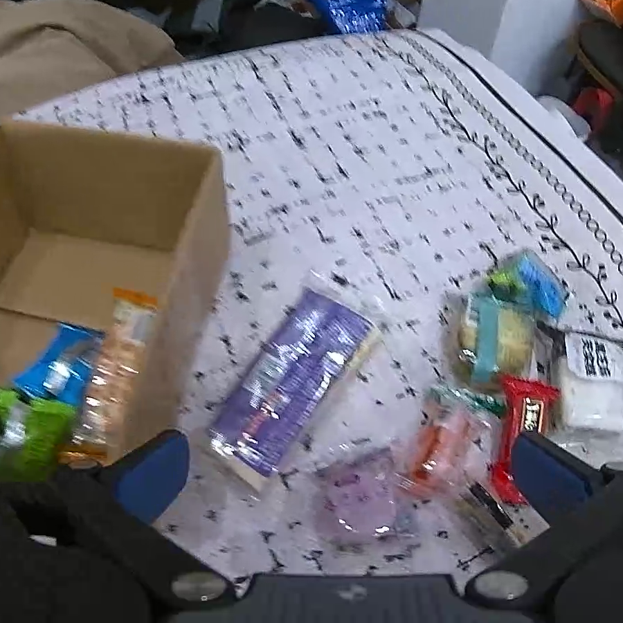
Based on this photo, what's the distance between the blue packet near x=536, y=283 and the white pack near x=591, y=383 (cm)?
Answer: 7 centimetres.
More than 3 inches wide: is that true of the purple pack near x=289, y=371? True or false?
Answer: False.
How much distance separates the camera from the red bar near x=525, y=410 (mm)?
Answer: 275 millimetres.
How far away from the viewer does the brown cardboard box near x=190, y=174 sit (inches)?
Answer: 11 inches.
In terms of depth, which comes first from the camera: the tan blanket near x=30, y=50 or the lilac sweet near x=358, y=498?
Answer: The lilac sweet.
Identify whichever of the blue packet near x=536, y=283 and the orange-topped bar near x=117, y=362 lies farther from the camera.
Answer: The blue packet.
